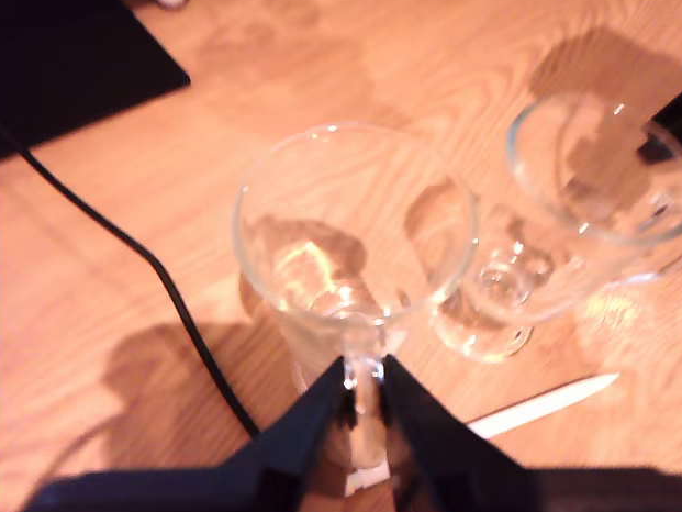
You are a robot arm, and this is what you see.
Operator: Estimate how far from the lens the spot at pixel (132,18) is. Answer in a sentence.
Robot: From the viewpoint of this photo, the spot at pixel (132,18) is 34.2 centimetres away.
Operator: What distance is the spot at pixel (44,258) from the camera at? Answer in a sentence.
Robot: The spot at pixel (44,258) has a depth from the camera of 24.7 centimetres.
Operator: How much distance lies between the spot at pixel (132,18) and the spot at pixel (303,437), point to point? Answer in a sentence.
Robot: The segment joining the spot at pixel (132,18) and the spot at pixel (303,437) has a length of 34.5 centimetres.
